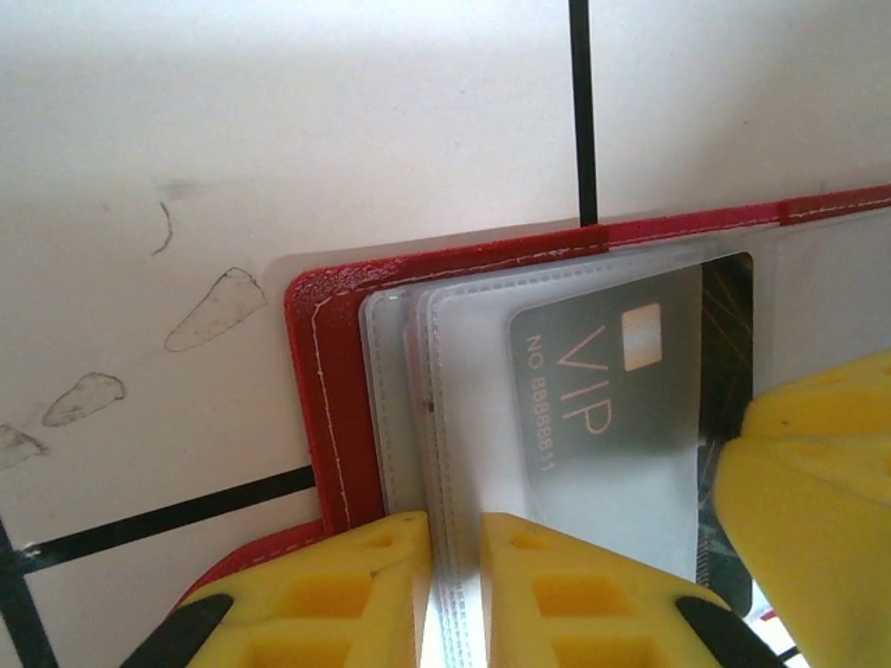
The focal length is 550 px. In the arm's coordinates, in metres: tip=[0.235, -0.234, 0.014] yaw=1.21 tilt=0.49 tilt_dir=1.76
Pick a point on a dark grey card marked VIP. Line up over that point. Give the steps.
Dark grey card marked VIP: at (613, 404)
Spot straight below the gripper: (451, 537)
Gap right in the image ≈ 0.031 m
Gap up in the image ≈ 0.020 m
Image right, in the arm's axes = (cos(yaw), sin(yaw)) = (cos(1.21), sin(1.21)) = (0.353, 0.936)
Image up, in the arm's axes = (-sin(yaw), cos(yaw)) = (-0.936, 0.353)
Move = gap right × image right + gap up × image up = 0.031 × (0.353, 0.936) + 0.020 × (-0.936, 0.353) = (-0.008, 0.036) m
Target = tip + move = (0.235, -0.234) + (-0.008, 0.036) = (0.227, -0.198) m
Length of the move = √((-0.008)² + 0.036²) = 0.037 m
Already lined up (within 0.02 m)? 0.037 ≥ 0.02, so no
